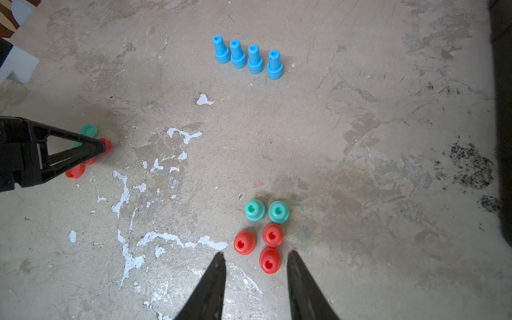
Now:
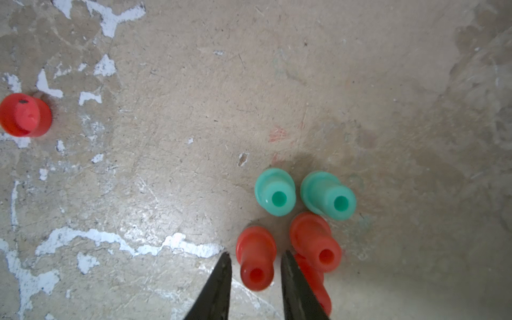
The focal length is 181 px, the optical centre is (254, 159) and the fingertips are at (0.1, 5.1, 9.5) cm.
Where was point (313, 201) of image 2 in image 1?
[275, 218]
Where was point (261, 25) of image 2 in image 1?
[251, 136]
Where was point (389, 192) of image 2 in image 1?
[318, 214]
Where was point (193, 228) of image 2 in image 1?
[214, 233]
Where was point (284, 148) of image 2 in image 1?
[261, 190]
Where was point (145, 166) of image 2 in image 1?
[194, 200]
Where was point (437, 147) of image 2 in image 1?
[342, 188]
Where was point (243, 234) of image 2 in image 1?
[238, 236]
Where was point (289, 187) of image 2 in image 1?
[262, 210]
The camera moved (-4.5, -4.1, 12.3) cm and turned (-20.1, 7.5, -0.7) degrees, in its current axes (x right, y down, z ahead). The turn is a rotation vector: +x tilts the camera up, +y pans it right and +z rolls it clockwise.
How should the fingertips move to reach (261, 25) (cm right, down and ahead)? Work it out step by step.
In image 1: (251, 136)
Lens distortion: small, but non-square pixels can throw off triangulation
Depth by eye ≈ 12.4 cm
Right of the camera ≈ 0.4 cm
Down from the camera ≈ -8.6 cm
Offset = (right, down, depth) - fingertips = (0.4, -8.6, 12.4) - (0.1, 5.1, 9.5) = (0.3, -13.7, 2.9) cm
Is that point where the fingertips would close? no
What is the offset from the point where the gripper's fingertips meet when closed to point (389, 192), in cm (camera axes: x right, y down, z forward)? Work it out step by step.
In image 1: (318, 214)
Lens distortion: small
Without the rotation = (318, 214) rotated by (20.1, -7.5, 0.7) degrees = (290, 149)
Shift in x = 290 - 389 = -99 px
Pixels from centre = 290 - 254 = 36 px
Depth = (focal length · move right - pixels from centre · move ahead) / shift = (181 · (-4.5) - 36 · 12.3) / (-99) = (-814.5 - 442.8) / (-99) = -1257.3 / (-99) = 12.7 cm
Right of the camera = (x - centre x) · depth / focal length = (389 - 254) · 12.7 / 181 = 9.5 cm
Down from the camera = (y - centre y) · depth / focal length = (192 - 159) · 12.7 / 181 = 2.3 cm
Offset = (right, down, depth) - fingertips = (9.5, 2.3, 12.7) - (0.1, 5.1, 9.5) = (9.4, -2.8, 3.2) cm
Is that point where the fingertips would close? no
